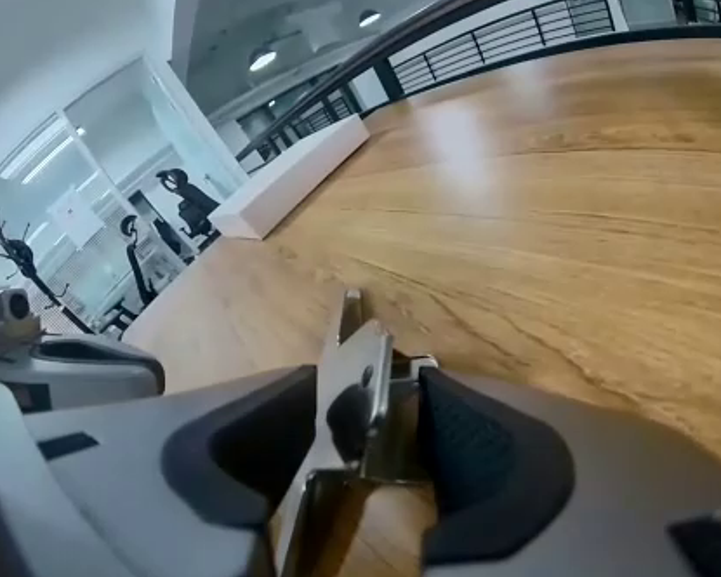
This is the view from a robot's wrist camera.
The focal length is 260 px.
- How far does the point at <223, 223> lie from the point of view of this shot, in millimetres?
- roughly 451mm
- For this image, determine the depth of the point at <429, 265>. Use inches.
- roughly 6.7in
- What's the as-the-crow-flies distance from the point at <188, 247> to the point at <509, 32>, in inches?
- roughly 316.3in
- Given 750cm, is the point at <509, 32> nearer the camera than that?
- yes
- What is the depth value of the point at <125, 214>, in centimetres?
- roughly 177.8cm
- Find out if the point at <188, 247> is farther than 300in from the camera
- no
